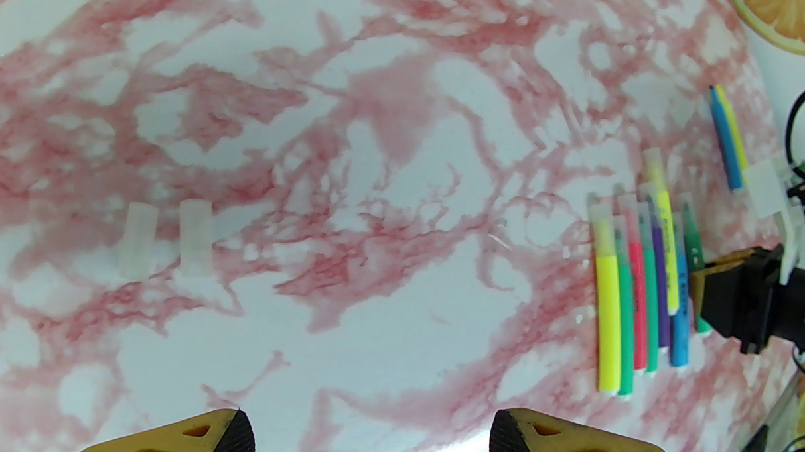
- If the robot must leave behind whichever item appears nearer the bottom of the photo, which of the blue pen located at [680, 340] or the yellow pen located at [654, 154] does it take?
- The yellow pen
- Which gripper side, right or left, should face away from the blue pen located at [680, 340] for a sideways push, as the camera sees it?
- Left
- Quick one, camera's view: which side of the yellow pen located at [654, 154] is closer to the gripper, right or left?
- Left
